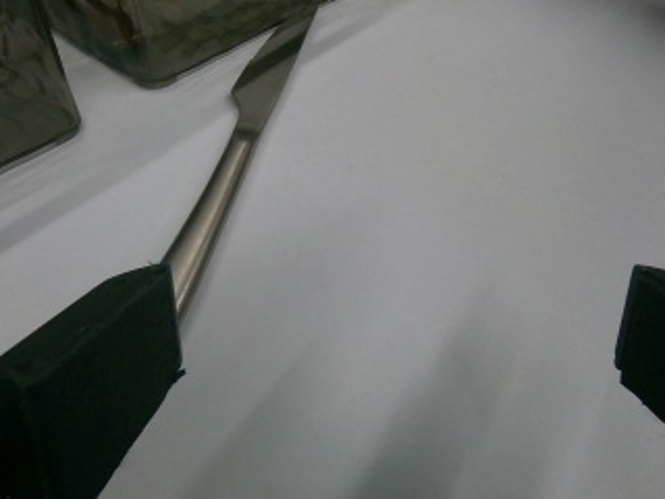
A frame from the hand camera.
Not the pixel distance, the real one: how far is point (13, 196) from the knife seen at (219, 196)?
A) 131 mm B) 69 mm
B
How far is point (364, 369) to point (134, 196)?
A) 163 mm B) 104 mm C) 407 mm D) 258 mm
B
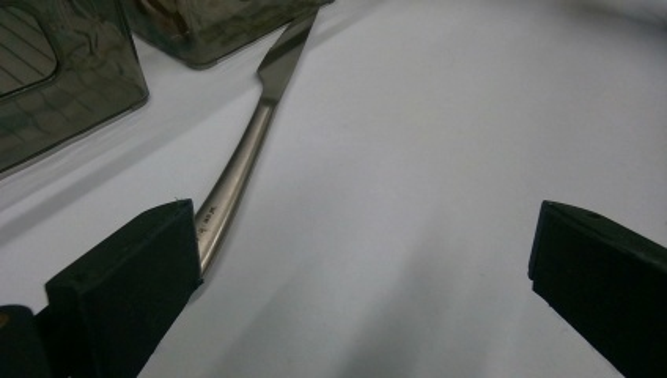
Not the pixel distance, the real one: how far is the knife handle seen at (236, 172) from point (294, 211)?
A) 65 mm B) 33 mm C) 9 mm D) 17 mm
B
How far is point (642, 181) to point (238, 358)?
A) 242 mm B) 467 mm
A
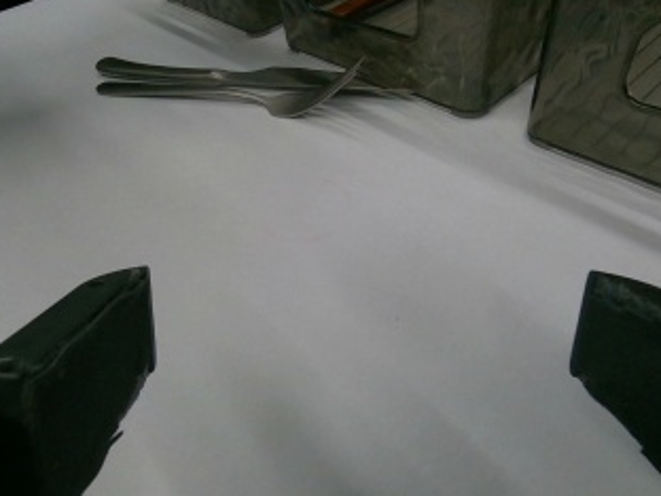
Not the pixel distance, the real one: how far is the fork seen at (291, 98) from point (9, 257)?
A) 97 mm B) 439 mm C) 160 mm D) 265 mm
C
How far is point (575, 416) to point (524, 321)?
A) 17 mm B) 31 mm
B
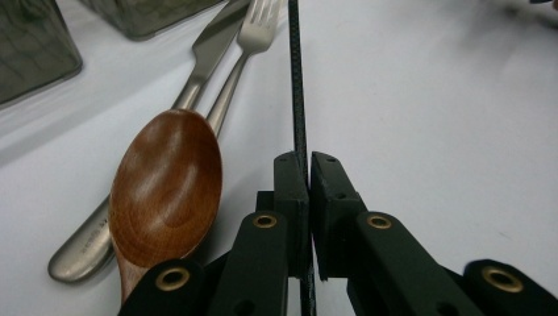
Not the pixel distance, the real one: how far is the brown wooden spoon seen at (167, 191) from the silver metal knife seen at (211, 50)?
A) 185 mm B) 322 mm C) 562 mm D) 106 mm
D
How far is the thin black textured stick seen at (298, 84) to the silver metal fork seen at (240, 73)?
A) 65 mm B) 118 mm
A
